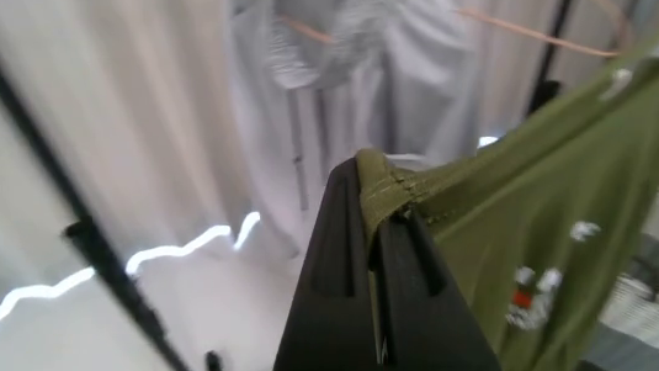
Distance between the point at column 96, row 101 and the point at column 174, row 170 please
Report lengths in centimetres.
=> Approximately 29.1 centimetres.
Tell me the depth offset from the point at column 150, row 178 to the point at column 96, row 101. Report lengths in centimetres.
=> Approximately -18.3 centimetres.
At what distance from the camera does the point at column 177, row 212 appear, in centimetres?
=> Approximately 128.9 centimetres.
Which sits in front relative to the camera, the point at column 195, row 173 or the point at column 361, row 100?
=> The point at column 361, row 100.
